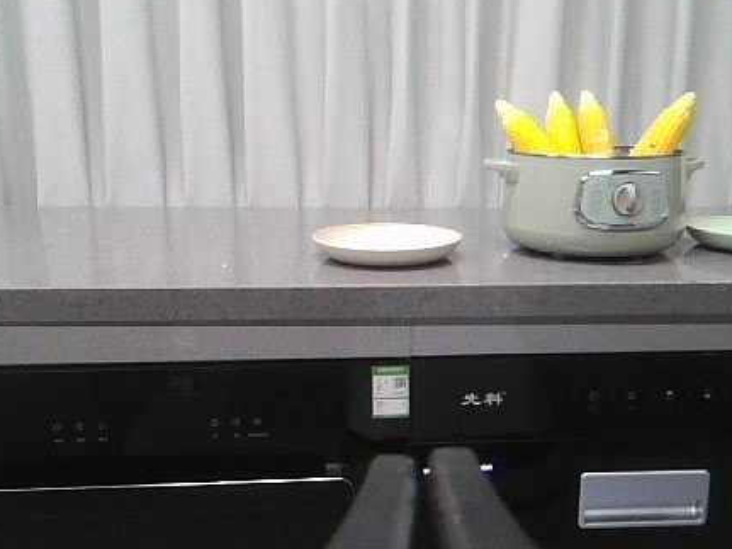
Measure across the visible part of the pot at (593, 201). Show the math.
True size ~ 22.8 cm
Opposite edges: (505, 201), (685, 201)
Apparent size = 685 - 505 = 180 px
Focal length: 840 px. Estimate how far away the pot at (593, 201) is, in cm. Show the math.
Distance from the camera = focal length * true size / apparent size = 840 * 22.8 / 180 = 106.4 cm
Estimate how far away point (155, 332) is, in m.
0.939
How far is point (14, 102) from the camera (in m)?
1.500
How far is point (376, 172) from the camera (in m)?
1.561
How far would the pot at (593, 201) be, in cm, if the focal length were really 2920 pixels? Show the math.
Distance from the camera = focal length * true size / apparent size = 2920 * 22.8 / 180 = 369.9 cm
